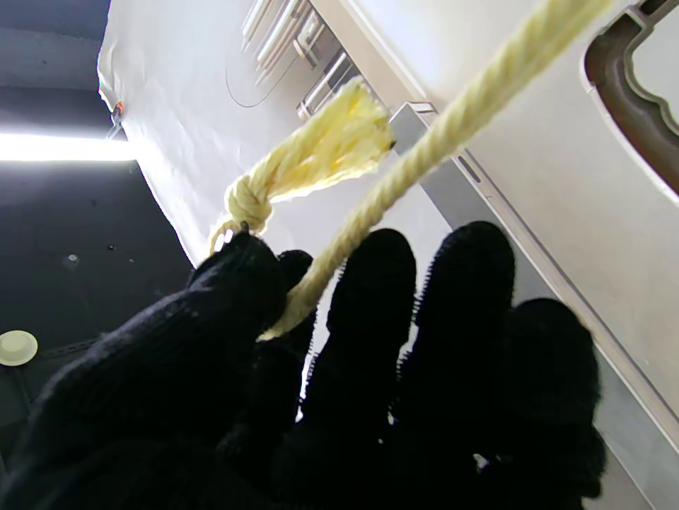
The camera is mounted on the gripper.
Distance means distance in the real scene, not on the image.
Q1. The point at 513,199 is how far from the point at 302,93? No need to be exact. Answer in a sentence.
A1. distance from the point at 302,93 to the point at 513,199 is roughly 31 cm

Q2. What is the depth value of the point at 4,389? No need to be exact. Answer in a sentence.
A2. Looking through the camera, the point at 4,389 is about 119 cm away.

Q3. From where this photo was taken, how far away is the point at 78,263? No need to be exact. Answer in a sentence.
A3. Measured from the camera, the point at 78,263 is 155 cm away.

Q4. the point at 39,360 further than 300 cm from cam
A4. no

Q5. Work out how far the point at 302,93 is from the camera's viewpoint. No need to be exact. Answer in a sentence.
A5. The camera is separated from the point at 302,93 by 52 cm.

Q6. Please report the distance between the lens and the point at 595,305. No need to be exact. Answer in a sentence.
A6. The point at 595,305 sits 35 cm from the camera.

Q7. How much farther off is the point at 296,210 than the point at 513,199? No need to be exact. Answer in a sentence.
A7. The distance from the camera to the point at 296,210 exceeds that to the point at 513,199 by 18 cm.

